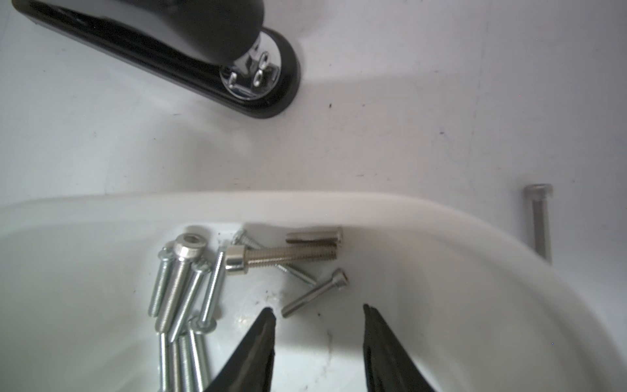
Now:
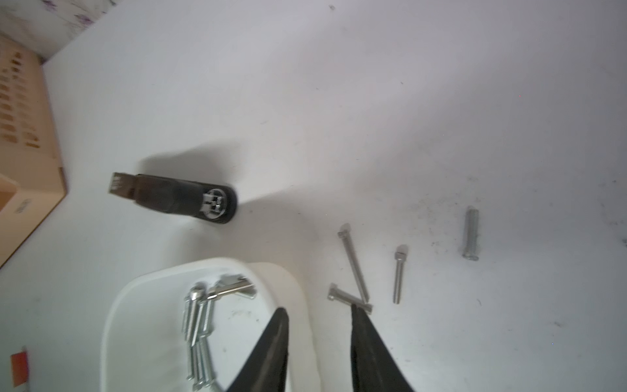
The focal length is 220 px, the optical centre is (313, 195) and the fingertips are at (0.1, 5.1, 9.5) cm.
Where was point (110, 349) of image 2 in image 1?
out of view
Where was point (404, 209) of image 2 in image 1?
out of view
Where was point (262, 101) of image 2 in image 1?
out of view
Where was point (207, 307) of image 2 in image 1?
[211, 279]
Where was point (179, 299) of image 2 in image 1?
[147, 252]
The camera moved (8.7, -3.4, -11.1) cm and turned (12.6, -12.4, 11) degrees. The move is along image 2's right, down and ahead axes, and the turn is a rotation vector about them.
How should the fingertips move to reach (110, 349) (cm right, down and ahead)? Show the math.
Same point in image 1: out of view, so can't triangulate
Estimated depth ≈ 17.4 cm
Right of the camera ≈ -16.1 cm
Down from the camera ≈ 11.4 cm
Offset = (right, down, depth) - fingertips = (-16.1, 11.4, 17.4) - (0.1, 5.1, 9.5) = (-16.2, 6.3, 7.9) cm
Between the fingers? no
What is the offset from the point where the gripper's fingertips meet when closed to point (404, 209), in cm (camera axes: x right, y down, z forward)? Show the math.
Same point in image 1: out of view, so can't triangulate
Estimated depth ≈ 17.1 cm
Right of the camera = (x - centre x) × depth / focal length = (404 - 313) × 17.1 / 220 = 7.1 cm
Down from the camera = (y - centre y) × depth / focal length = (209 - 195) × 17.1 / 220 = 1.1 cm
Offset = (right, down, depth) - fingertips = (7.1, 1.1, 17.1) - (0.1, 5.1, 9.5) = (7.0, -4.0, 7.6) cm
Between the fingers? no
